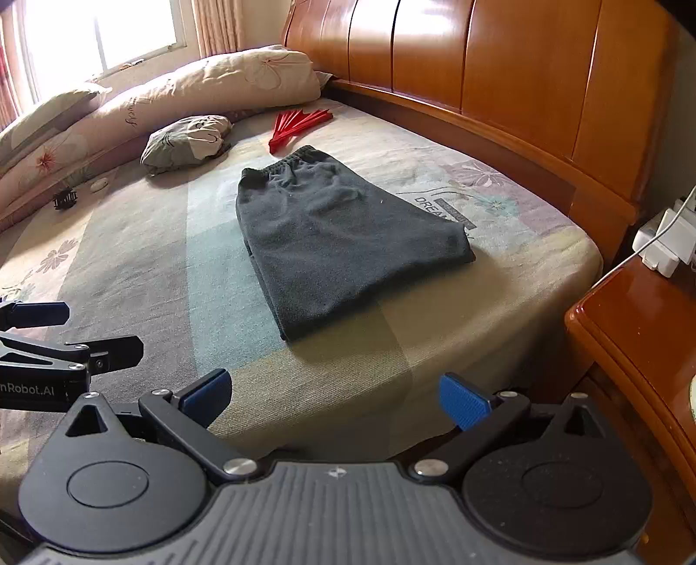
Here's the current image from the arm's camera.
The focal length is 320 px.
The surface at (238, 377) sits 10.0 inches from the camera.
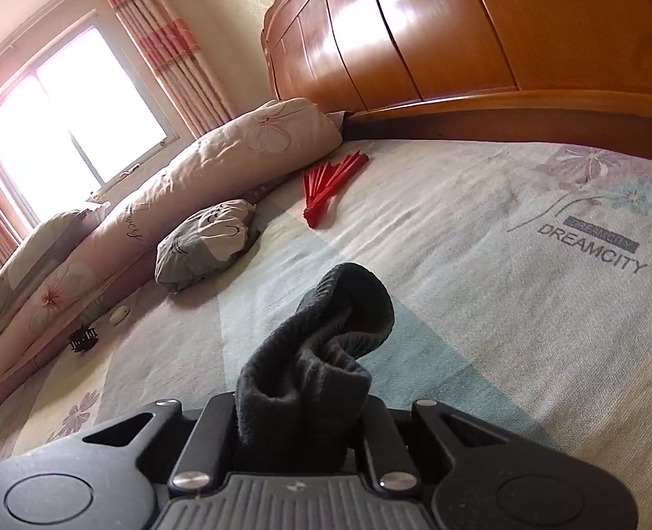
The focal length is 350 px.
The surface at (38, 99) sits 71.7 inches from the camera.
